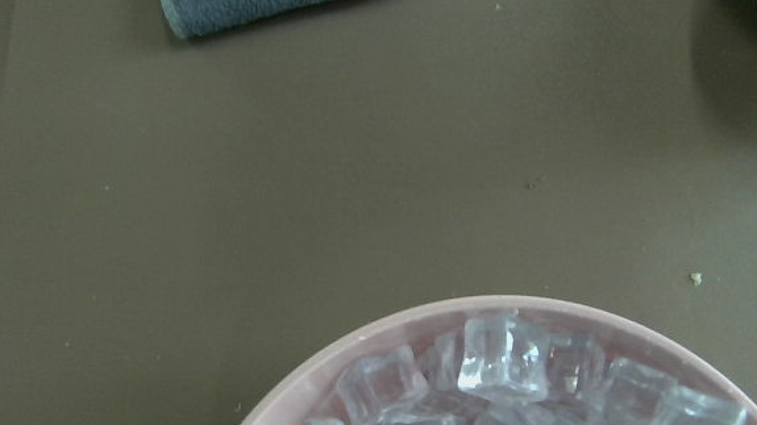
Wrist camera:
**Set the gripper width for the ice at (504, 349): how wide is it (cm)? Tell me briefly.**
Best guess: 2.6 centimeters.

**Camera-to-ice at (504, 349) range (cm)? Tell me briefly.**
It's about 19.1 centimeters away.

